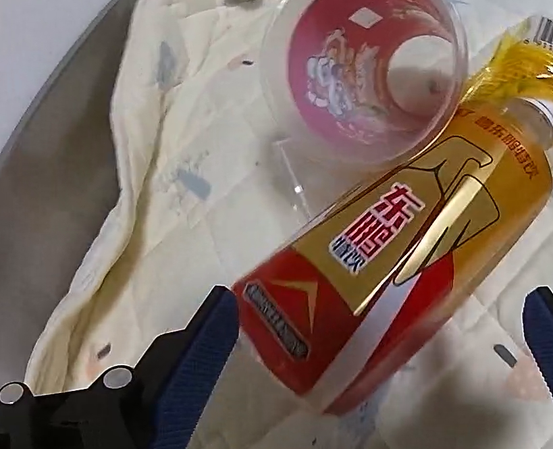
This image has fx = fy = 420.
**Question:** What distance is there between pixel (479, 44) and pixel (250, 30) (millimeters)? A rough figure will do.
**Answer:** I get 235 mm.

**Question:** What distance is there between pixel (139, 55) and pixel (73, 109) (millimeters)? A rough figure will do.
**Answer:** I get 72 mm.

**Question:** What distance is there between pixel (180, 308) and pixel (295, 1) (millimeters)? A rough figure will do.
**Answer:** I get 186 mm.

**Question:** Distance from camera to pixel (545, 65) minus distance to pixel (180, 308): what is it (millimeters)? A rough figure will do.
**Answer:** -105 mm.

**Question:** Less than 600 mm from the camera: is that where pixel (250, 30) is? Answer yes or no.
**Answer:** Yes

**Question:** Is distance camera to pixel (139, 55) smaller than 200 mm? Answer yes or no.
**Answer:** No

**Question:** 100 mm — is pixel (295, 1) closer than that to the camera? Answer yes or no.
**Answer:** No

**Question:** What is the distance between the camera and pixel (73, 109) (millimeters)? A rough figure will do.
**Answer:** Roughly 305 mm.

